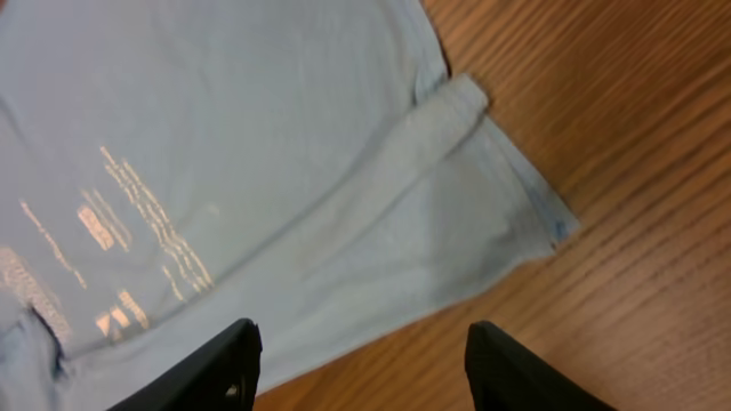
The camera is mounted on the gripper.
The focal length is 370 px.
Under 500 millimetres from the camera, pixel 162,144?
yes

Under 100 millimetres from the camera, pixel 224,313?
no

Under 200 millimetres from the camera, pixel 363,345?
no

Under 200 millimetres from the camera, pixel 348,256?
no

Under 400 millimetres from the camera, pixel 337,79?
yes

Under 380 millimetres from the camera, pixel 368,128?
yes

